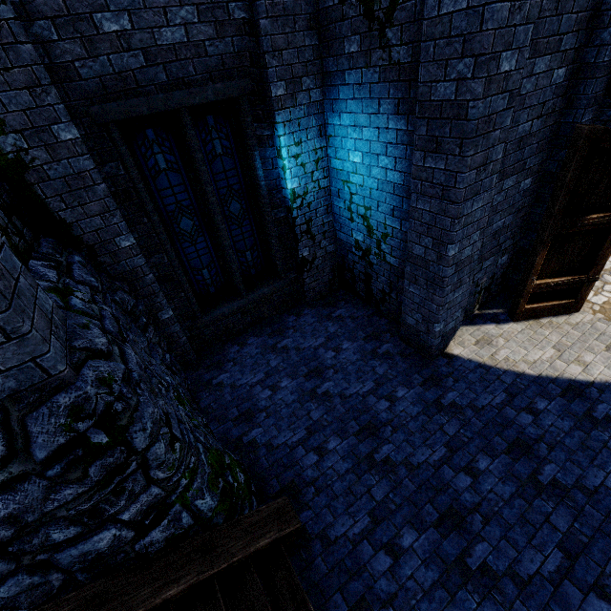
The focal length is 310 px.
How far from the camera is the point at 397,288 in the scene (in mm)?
6121

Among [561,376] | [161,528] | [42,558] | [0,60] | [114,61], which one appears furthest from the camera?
[561,376]

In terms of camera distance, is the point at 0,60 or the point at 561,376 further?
the point at 561,376

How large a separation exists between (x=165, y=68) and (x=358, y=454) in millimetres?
6195

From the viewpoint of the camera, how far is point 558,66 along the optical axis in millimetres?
4203

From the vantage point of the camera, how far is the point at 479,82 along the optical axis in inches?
124

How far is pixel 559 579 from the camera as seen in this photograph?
3299 millimetres

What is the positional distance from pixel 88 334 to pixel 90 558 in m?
1.91

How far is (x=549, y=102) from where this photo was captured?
14.7 feet

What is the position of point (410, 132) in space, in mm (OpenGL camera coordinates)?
(1507, 2475, -4363)

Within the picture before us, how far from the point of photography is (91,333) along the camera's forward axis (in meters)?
2.74

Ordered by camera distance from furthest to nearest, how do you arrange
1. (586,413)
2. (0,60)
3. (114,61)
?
(586,413) > (114,61) > (0,60)

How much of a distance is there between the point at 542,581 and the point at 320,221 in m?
6.23

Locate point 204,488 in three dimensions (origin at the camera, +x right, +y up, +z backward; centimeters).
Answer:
(-107, -194, -324)

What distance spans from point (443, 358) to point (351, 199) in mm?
3566

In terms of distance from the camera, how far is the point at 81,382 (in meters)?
2.28

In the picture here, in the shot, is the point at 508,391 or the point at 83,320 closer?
the point at 83,320

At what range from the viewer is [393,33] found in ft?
13.0

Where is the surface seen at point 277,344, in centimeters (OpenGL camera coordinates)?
(-62, -84, -668)

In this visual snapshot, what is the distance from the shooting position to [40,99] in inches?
139

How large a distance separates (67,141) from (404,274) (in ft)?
17.8

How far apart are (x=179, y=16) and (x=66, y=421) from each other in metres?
5.05
